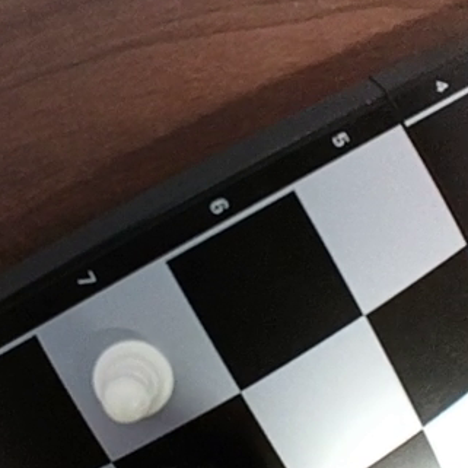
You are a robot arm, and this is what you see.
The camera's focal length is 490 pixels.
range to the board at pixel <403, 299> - 10 cm.
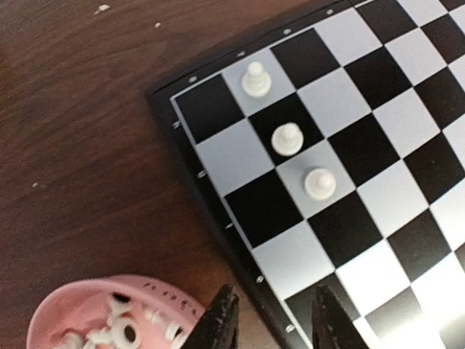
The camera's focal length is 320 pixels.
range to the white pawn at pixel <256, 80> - 17 cm.
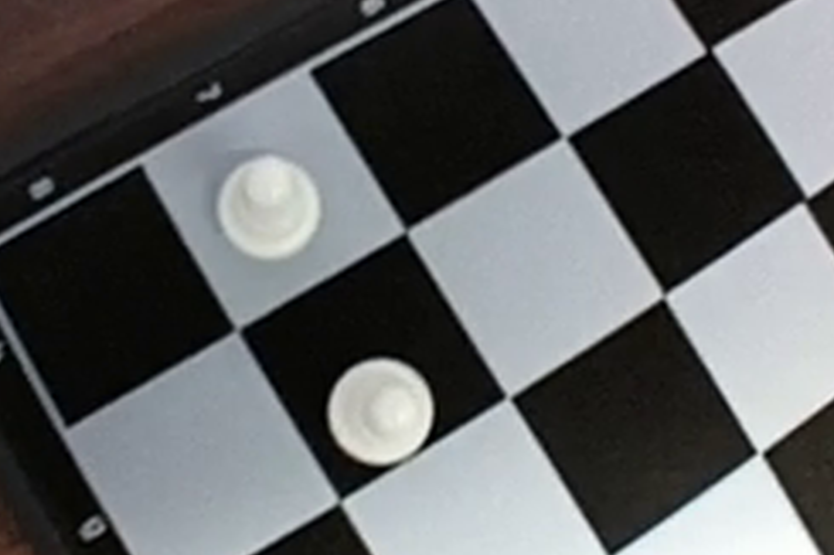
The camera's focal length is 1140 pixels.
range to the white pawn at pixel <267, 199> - 18 cm.
